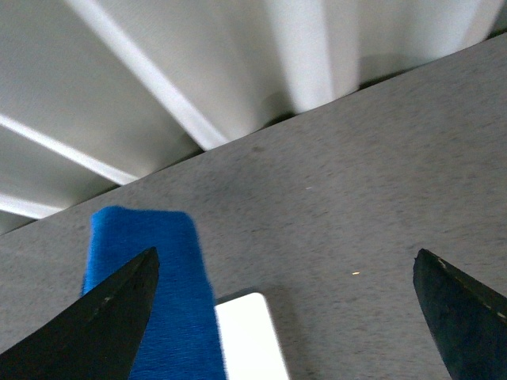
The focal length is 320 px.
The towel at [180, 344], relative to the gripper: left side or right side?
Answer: Left.
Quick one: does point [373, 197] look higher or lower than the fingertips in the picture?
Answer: Higher.
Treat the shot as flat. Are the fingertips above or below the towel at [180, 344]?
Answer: Above.
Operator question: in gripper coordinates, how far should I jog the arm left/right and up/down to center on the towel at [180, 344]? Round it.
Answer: Left by 0.06 m; down by 0.12 m.
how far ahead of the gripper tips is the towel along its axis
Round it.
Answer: About 0.05 m.
